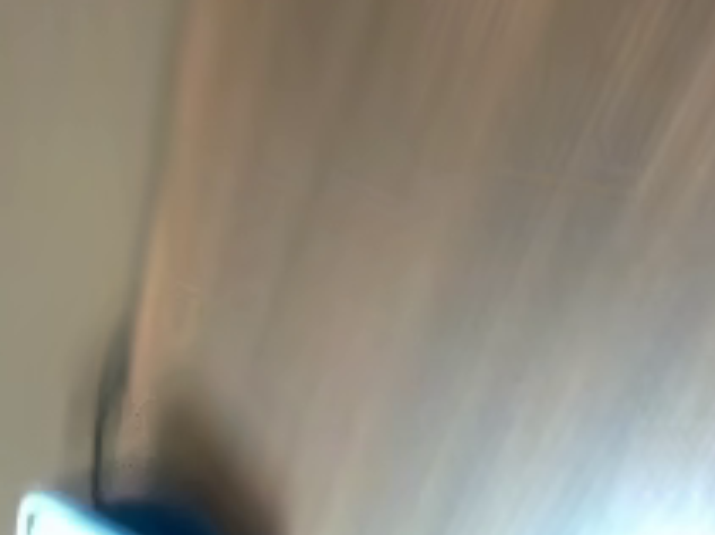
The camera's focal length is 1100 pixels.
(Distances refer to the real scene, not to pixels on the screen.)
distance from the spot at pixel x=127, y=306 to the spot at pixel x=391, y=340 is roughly 20.7 cm
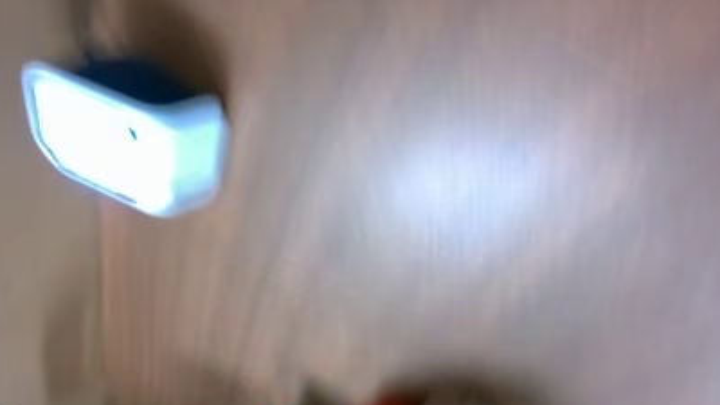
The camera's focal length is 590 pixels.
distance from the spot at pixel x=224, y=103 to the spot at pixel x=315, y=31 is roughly 11.1 cm
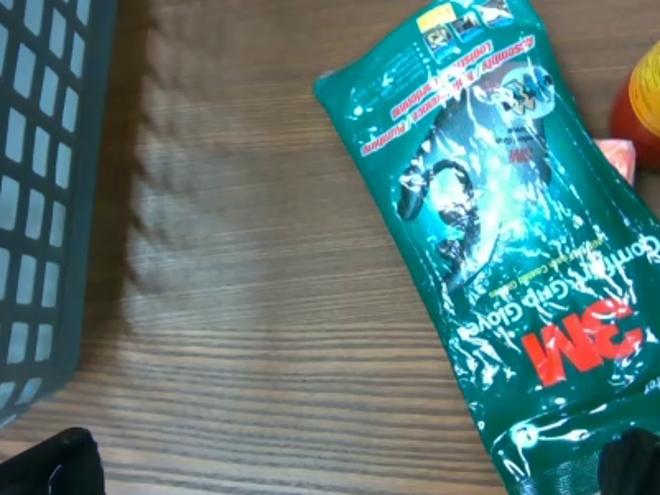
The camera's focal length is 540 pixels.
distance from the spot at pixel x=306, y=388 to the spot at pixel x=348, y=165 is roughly 14.6 cm
